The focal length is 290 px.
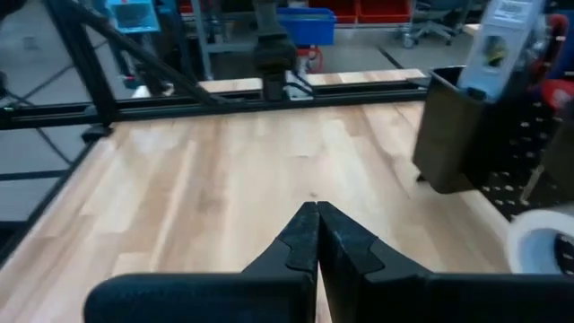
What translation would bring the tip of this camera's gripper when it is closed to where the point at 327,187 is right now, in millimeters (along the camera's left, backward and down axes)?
(-51, -343, 19)

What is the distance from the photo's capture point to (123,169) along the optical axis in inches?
19.80

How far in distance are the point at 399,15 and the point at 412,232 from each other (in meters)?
3.520

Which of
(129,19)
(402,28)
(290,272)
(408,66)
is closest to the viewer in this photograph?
(290,272)

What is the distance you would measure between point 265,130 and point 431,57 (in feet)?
10.256

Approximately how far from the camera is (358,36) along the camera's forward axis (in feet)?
11.726

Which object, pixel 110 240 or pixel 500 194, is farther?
pixel 110 240

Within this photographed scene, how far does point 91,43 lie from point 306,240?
64.6 centimetres

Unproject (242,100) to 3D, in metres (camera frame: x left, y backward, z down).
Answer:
(0.100, -0.633, -0.135)

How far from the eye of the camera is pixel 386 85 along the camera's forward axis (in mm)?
683

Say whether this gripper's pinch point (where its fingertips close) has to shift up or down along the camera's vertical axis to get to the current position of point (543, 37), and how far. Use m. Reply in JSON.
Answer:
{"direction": "up", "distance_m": 0.127}

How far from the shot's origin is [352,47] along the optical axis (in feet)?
10.999

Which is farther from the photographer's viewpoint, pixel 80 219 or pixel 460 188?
pixel 80 219

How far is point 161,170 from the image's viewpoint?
497mm

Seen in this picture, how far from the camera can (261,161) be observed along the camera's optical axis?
1.659 ft

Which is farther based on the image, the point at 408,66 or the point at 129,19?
the point at 408,66

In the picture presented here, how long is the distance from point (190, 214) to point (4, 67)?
13.593 ft

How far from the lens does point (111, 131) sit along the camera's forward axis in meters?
0.601

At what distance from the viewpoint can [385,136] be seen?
0.554 meters

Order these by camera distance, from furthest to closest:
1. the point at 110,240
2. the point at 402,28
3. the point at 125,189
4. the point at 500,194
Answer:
the point at 402,28
the point at 125,189
the point at 110,240
the point at 500,194

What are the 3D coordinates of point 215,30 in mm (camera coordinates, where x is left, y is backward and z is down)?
(766, -3045, -1400)

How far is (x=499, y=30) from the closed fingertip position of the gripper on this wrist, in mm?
272

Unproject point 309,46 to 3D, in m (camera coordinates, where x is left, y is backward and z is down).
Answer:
(-0.197, -2.639, -1.063)

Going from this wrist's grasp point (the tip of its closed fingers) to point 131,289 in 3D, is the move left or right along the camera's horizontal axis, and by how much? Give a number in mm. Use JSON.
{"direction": "left", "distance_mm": 29}

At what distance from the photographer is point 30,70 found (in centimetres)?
304.1

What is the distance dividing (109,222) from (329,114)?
44.7 cm

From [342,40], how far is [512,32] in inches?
140.77
